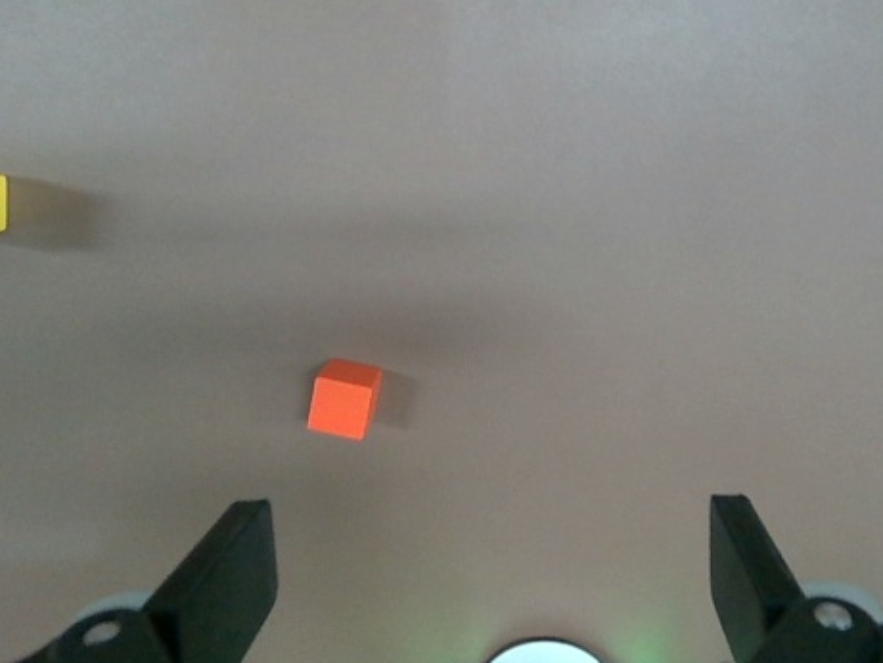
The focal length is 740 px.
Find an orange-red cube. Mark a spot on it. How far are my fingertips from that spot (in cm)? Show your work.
Where the fingertips would meet: at (492, 508), depth ~ 16.4 cm
Orange-red cube: at (347, 388), depth ~ 64.0 cm
Ahead = object depth - fingertip depth = 64.0 - 16.4 = 47.6 cm
Right of the fingertips ~ -15.6 cm
Down from the fingertips ~ 6.9 cm
Straight-line distance = sqrt(ahead**2 + right**2 + down**2) = sqrt(47.6**2 + (-15.6)**2 + 6.9**2) = 50.6 cm
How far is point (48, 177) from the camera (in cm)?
65.0
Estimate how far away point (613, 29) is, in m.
0.631
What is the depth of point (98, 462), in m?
0.702
